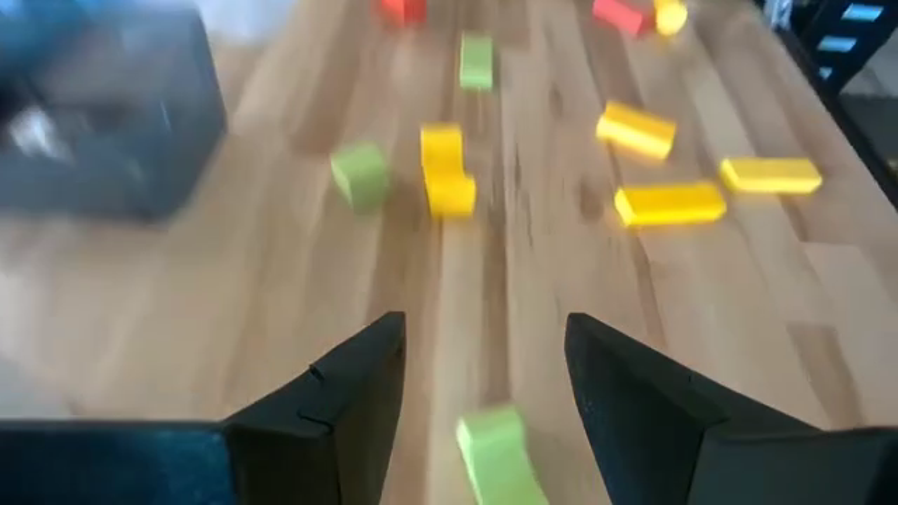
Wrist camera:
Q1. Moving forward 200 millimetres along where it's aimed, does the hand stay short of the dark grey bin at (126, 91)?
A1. Yes.

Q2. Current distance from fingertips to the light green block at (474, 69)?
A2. 361 millimetres.

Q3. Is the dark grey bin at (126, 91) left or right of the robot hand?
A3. Left.

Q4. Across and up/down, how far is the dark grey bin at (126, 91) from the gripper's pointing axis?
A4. 282 millimetres left, then 57 millimetres up.

